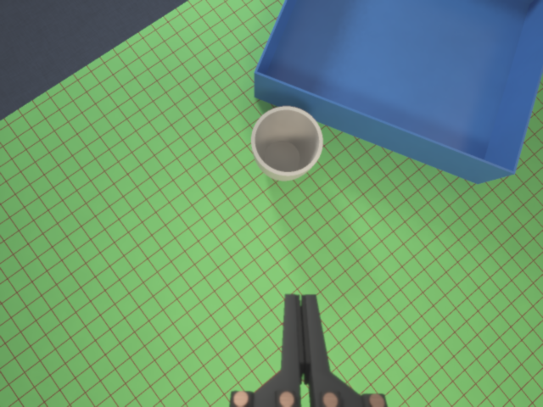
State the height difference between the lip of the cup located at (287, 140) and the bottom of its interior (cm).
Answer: 6.0
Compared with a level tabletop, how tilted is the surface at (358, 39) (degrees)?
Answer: 0
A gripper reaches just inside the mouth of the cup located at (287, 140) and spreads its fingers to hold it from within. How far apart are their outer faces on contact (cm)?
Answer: 6.1
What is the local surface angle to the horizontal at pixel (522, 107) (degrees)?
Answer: 90
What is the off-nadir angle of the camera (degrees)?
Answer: 8
